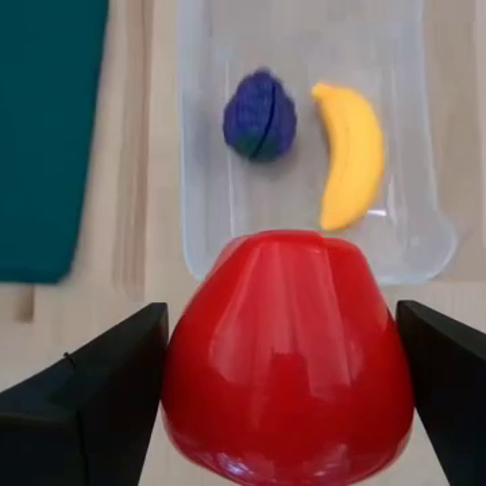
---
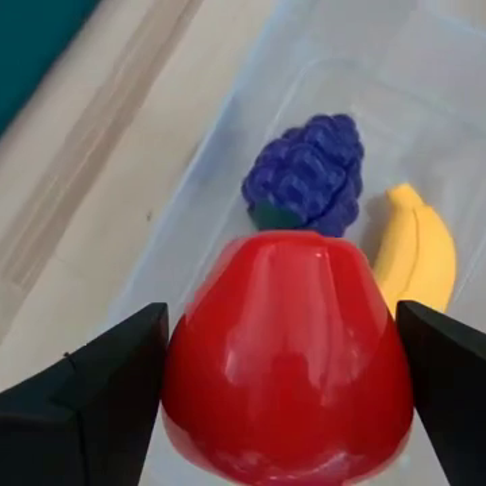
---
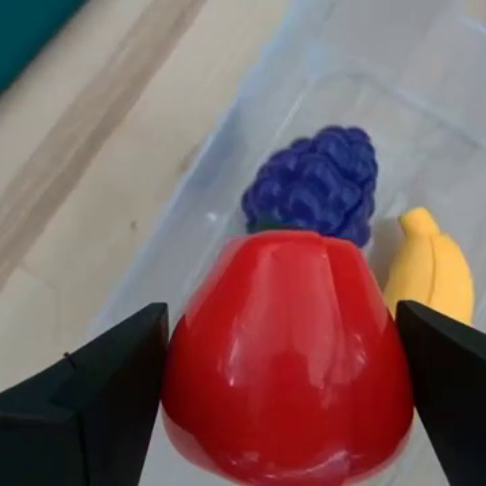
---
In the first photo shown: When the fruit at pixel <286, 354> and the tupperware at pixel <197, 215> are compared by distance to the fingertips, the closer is the fruit.
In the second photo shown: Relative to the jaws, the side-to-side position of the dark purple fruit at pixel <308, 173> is 0.6 inches to the right.
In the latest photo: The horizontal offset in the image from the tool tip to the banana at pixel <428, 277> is 2.3 inches to the right.
